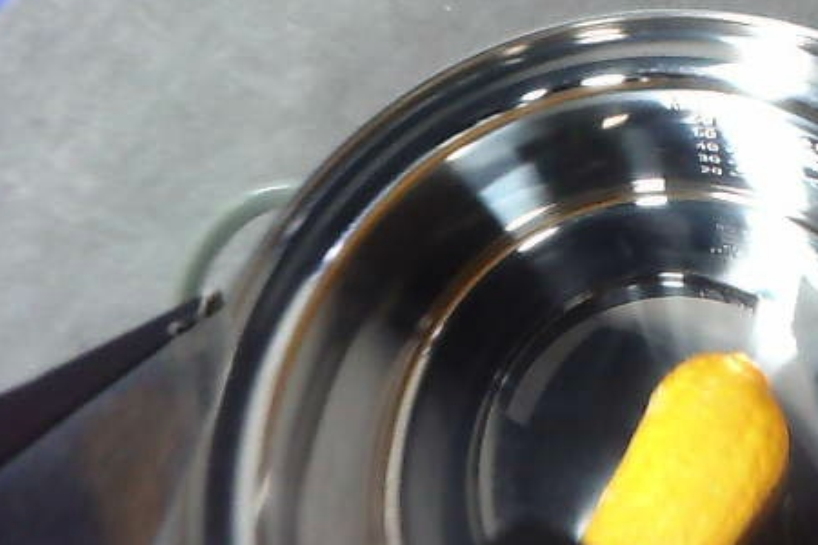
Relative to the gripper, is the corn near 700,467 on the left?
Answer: No.
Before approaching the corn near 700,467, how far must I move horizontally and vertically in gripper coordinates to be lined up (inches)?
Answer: Move 2.0 inches right and 3.6 inches down.
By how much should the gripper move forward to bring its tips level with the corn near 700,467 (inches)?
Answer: It's 2.6 inches.
